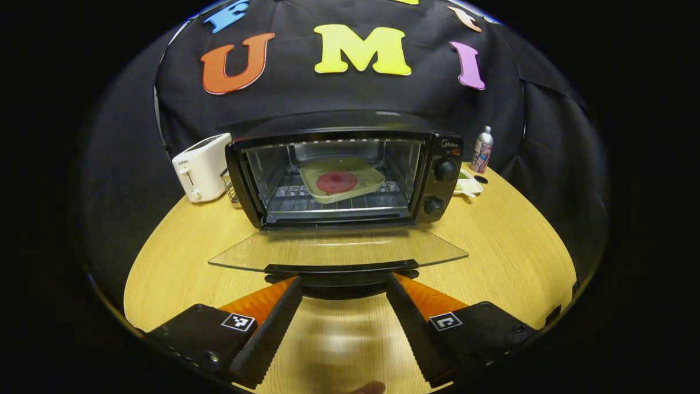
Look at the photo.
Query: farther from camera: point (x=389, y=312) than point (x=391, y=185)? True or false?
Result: false
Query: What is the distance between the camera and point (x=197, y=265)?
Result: approximately 22.1 centimetres
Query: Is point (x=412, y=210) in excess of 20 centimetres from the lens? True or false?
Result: true
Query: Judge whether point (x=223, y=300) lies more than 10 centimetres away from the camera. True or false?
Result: true
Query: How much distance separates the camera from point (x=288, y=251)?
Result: approximately 26.7 centimetres
